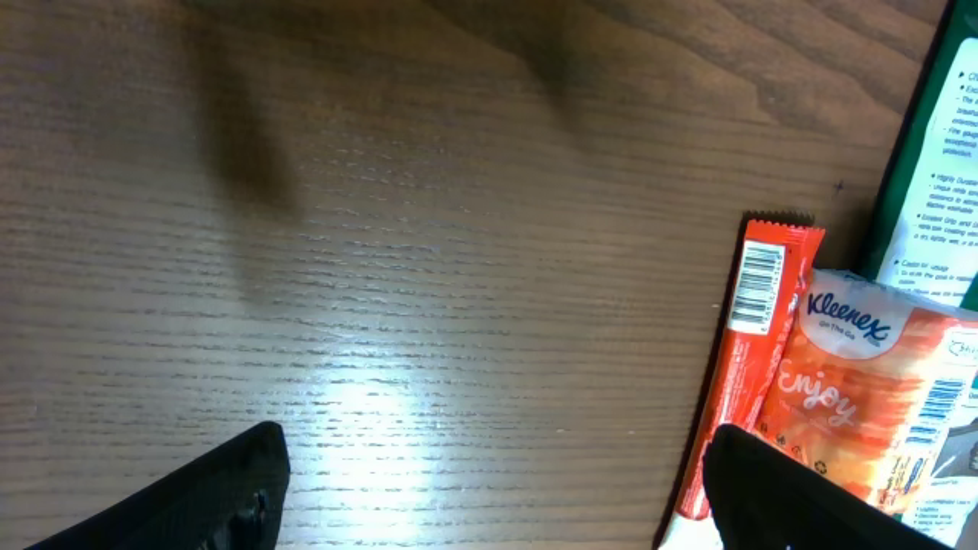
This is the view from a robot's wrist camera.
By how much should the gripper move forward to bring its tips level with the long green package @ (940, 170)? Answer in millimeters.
113 mm
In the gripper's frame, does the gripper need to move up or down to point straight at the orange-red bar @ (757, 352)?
down
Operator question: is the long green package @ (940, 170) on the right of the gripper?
yes
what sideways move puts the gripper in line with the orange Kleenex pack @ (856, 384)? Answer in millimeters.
right by 127 mm
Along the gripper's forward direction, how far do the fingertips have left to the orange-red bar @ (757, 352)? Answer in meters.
0.084 m
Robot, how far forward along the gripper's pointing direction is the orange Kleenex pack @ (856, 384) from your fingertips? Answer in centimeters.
6.6 cm
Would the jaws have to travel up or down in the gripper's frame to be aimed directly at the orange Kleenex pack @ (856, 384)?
down
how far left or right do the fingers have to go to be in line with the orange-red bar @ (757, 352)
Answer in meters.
right by 0.100 m
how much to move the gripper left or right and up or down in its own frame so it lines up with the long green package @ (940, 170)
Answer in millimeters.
right by 169 mm, up by 27 mm
